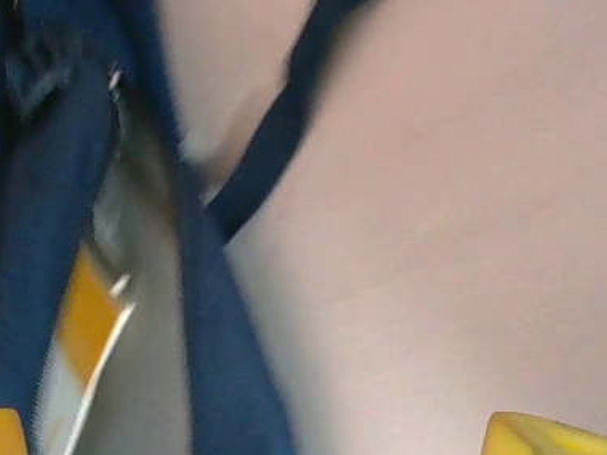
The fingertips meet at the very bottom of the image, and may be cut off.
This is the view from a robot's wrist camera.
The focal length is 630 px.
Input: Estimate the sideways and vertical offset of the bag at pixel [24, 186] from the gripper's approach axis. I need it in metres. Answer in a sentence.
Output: The in-plane displacement from the gripper axis to the bag at pixel [24, 186] amounts to 0.105m left and 0.046m down.
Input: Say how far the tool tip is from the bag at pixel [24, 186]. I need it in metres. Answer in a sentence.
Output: The separation between the fingertips and the bag at pixel [24, 186] measures 0.228m.
